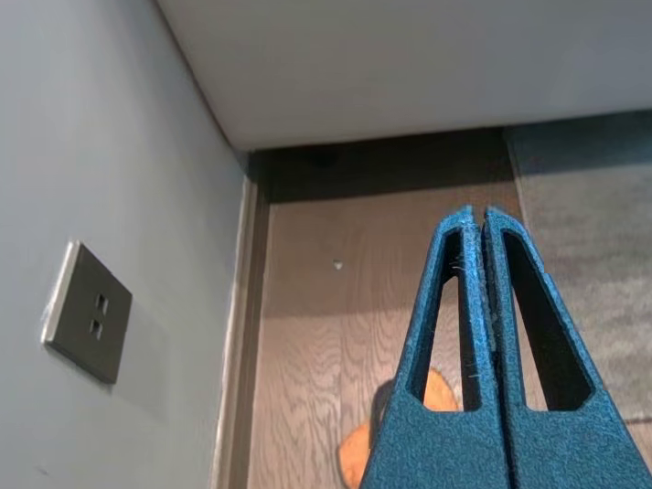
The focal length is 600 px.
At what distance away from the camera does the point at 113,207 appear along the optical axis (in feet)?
1.831

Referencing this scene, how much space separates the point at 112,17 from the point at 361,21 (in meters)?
0.254

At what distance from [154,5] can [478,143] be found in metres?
0.539

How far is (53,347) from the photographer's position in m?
0.456

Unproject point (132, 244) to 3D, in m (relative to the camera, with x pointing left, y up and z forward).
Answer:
(0.172, -0.001, 0.580)

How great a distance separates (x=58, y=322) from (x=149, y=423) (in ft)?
0.544

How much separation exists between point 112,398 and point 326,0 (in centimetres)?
45.0

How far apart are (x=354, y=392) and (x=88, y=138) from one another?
45.3 cm

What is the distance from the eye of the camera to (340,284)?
0.892 metres

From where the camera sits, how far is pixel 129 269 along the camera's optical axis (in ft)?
1.876

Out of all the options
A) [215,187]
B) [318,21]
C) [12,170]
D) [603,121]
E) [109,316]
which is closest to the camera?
[12,170]

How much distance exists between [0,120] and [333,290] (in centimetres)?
53.4

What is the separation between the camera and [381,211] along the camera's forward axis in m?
0.952

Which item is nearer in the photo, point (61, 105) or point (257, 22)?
point (61, 105)

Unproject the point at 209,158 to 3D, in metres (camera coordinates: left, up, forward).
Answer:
(0.144, 0.108, 0.802)

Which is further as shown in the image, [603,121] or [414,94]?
[603,121]

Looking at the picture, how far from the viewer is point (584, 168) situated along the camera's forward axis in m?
0.908

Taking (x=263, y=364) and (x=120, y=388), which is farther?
(x=263, y=364)

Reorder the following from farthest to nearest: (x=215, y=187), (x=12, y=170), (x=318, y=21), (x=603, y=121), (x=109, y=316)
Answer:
(x=603, y=121), (x=215, y=187), (x=318, y=21), (x=109, y=316), (x=12, y=170)

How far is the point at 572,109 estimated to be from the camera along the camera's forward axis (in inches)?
30.70

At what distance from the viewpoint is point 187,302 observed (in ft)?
2.252

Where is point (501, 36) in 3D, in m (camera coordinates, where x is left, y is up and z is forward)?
(-0.207, 0.246, 0.688)

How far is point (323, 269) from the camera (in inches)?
36.01
